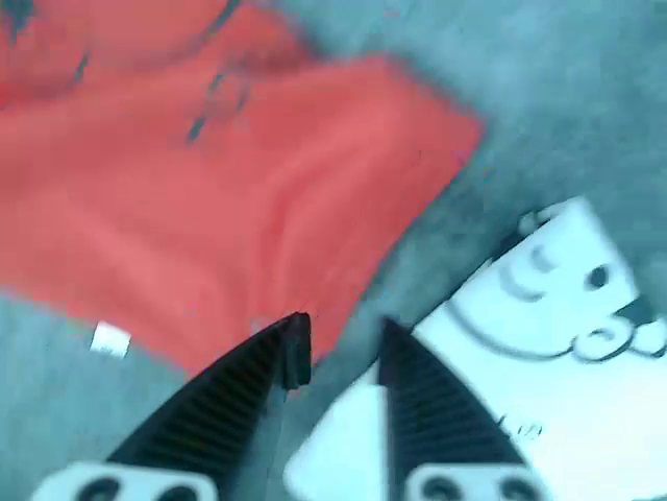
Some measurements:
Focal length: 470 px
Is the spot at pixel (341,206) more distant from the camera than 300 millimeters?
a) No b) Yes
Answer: a
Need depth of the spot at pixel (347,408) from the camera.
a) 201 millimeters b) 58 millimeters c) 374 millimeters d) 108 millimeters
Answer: a
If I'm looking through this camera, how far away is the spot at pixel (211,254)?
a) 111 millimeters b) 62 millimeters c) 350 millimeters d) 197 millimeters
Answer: d
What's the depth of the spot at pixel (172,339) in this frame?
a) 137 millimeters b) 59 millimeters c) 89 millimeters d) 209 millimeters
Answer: d
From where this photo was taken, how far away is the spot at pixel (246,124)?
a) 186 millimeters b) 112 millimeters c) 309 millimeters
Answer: a
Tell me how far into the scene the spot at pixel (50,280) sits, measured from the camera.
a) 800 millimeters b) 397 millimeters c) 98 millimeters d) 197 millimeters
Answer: d
